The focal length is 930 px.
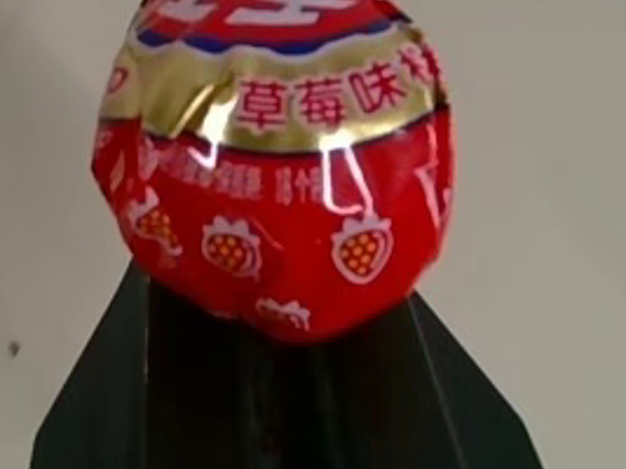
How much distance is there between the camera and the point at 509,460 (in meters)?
0.068

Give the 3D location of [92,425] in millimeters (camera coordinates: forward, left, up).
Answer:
(66, 16, -13)

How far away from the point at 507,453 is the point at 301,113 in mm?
28

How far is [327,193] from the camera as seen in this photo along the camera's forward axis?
6.5 cm

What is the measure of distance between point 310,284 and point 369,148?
1.0 cm

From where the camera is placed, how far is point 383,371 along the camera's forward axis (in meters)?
0.071

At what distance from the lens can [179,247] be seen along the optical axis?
0.068 meters

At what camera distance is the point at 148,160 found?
6.8cm

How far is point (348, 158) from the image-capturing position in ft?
0.214

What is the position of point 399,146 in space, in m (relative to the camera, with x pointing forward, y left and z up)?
(0.068, -0.006, 0.006)

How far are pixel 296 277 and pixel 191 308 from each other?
0.012 meters

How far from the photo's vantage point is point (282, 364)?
74 millimetres

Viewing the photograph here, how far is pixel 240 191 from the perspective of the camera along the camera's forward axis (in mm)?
65

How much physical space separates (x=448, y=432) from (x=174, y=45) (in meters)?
0.035

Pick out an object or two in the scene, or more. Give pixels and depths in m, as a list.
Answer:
- red lollipop (273, 144): 0.064 m
